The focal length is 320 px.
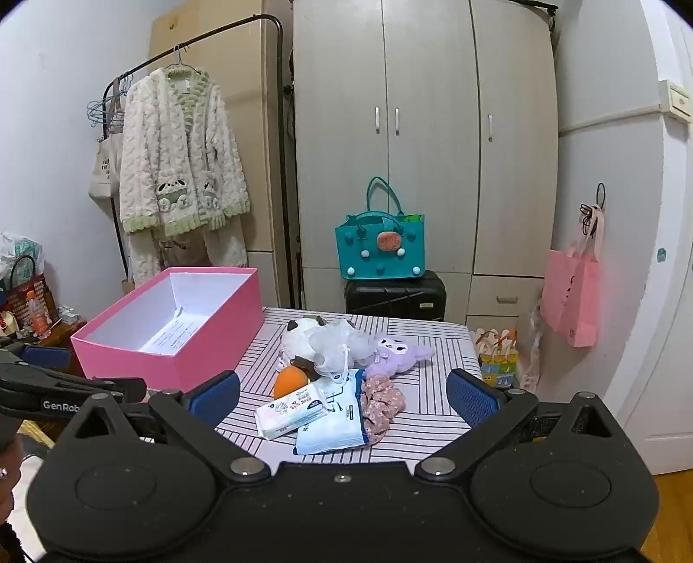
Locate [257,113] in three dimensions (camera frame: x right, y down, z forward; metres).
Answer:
(-0.350, -0.774, 1.148)

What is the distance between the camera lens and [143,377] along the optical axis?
0.315 m

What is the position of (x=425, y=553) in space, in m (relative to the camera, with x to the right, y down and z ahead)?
(0.013, 0.041, 0.039)

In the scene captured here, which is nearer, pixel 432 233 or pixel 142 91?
pixel 142 91

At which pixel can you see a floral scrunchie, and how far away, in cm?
(383, 401), 35.5 cm

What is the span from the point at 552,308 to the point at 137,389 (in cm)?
113.0

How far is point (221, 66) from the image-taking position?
105.9 cm

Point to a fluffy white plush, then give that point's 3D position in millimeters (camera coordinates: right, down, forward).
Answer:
(299, 338), at (-56, 51, 426)

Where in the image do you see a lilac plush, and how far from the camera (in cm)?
[399,353], 43.6 cm

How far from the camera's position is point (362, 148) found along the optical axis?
106.9 cm

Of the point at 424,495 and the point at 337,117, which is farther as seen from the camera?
the point at 337,117

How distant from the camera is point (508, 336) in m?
1.211

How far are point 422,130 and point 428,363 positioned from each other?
89.7 cm

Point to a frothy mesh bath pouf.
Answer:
(342,347)

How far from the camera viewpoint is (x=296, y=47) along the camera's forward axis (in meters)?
0.925

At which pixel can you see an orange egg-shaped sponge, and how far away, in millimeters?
(289, 383), 386 millimeters

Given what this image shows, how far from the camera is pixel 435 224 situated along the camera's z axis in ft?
3.760

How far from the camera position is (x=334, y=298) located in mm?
1326

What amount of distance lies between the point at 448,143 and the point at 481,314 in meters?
0.704

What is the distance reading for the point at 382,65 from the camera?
92.6 centimetres

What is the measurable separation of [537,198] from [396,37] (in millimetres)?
801

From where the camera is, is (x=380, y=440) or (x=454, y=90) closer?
(x=380, y=440)
